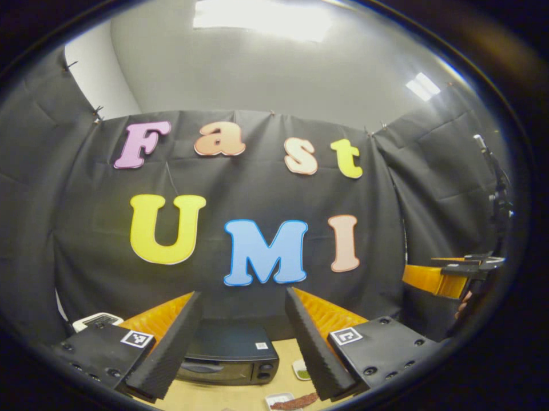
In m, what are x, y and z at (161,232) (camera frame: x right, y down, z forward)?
(-0.446, 0.124, 0.622)

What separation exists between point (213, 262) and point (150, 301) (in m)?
0.340

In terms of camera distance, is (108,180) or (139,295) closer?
(139,295)

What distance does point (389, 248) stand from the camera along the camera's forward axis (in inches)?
31.79

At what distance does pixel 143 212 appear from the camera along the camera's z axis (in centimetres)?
61.6

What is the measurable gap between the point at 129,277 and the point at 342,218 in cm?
99.7

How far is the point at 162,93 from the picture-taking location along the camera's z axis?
1592 mm

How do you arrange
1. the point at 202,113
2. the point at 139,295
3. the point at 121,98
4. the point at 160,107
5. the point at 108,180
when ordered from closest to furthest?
the point at 139,295 < the point at 108,180 < the point at 202,113 < the point at 121,98 < the point at 160,107

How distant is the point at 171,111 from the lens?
827 millimetres

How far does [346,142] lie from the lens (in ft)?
3.441

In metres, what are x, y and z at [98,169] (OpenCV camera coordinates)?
(-0.887, -0.229, 0.591)

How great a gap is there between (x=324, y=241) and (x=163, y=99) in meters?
2.573

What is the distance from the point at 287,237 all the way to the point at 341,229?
27.4cm

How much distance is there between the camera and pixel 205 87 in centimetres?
166.0

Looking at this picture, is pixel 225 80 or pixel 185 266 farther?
pixel 225 80

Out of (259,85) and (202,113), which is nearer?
(202,113)

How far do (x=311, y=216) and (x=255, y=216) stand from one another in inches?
10.10

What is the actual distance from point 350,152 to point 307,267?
2.608 ft

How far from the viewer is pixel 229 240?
2.269ft

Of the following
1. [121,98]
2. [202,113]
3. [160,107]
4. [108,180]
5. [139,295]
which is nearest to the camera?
[139,295]

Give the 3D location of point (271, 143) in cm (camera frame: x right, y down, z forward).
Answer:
(-0.3, -36.7, 90.7)

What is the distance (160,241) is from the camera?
0.609 m

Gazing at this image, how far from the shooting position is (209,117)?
0.867m
